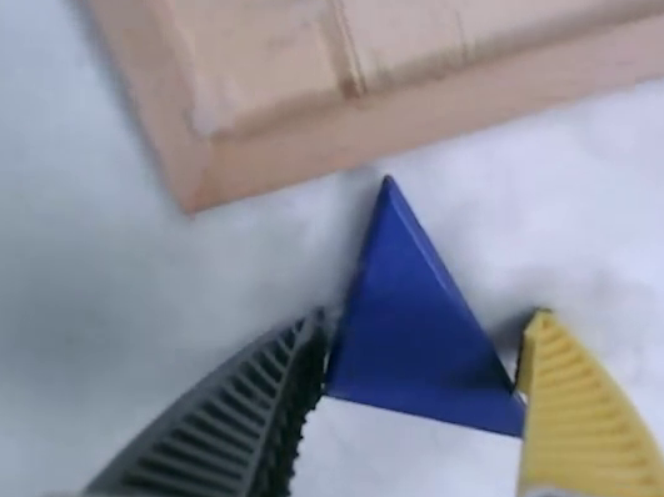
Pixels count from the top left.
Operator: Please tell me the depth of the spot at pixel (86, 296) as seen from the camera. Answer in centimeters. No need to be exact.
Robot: 12 centimeters.
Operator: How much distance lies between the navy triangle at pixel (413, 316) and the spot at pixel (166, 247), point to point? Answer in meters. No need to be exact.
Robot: 0.05 meters.
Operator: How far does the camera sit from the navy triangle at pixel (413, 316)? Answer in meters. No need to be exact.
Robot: 0.11 meters.
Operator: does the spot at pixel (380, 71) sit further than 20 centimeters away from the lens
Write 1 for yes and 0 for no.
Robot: 0
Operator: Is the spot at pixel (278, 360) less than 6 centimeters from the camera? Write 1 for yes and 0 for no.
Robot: 0
